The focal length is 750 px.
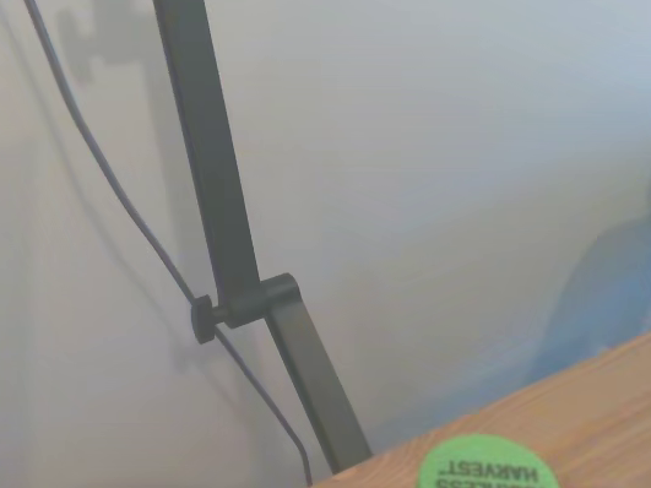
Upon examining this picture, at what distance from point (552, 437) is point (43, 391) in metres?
0.424

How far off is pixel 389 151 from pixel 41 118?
1.061 ft

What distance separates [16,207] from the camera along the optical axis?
562 millimetres

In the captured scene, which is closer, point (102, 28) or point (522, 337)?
point (102, 28)

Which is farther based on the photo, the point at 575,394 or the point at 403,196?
the point at 403,196

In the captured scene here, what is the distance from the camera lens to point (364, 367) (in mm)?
856

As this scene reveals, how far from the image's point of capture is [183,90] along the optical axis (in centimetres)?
45.0

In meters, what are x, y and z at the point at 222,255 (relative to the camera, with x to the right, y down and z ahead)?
(-0.067, 0.008, 0.492)

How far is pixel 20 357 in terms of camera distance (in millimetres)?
621

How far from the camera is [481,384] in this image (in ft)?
3.251

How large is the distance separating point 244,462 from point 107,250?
321 mm

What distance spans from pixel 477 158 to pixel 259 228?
0.257 meters

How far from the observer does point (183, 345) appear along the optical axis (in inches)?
27.59

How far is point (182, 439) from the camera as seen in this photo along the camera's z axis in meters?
0.755

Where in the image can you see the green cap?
(484,486)

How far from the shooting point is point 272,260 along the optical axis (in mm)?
718

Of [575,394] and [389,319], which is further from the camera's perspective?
[389,319]

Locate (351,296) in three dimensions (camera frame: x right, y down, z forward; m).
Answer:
(0.027, 0.055, 0.794)
